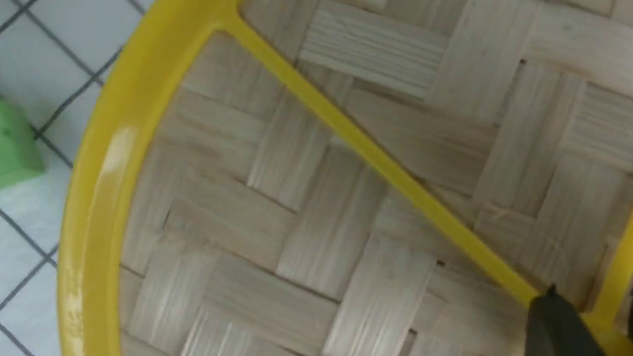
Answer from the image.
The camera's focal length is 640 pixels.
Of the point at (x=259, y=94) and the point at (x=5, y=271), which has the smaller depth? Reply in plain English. Between the point at (x=259, y=94) and the point at (x=5, y=271), the one that comes first in depth is the point at (x=259, y=94).
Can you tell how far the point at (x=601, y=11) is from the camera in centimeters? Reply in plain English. The distance from the camera to the point at (x=601, y=11) is 14.1 centimeters.
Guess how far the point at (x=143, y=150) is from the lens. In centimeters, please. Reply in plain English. From the look of it, the point at (x=143, y=150) is 16.1 centimeters from the camera.
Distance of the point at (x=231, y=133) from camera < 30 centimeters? yes
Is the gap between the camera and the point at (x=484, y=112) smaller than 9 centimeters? no
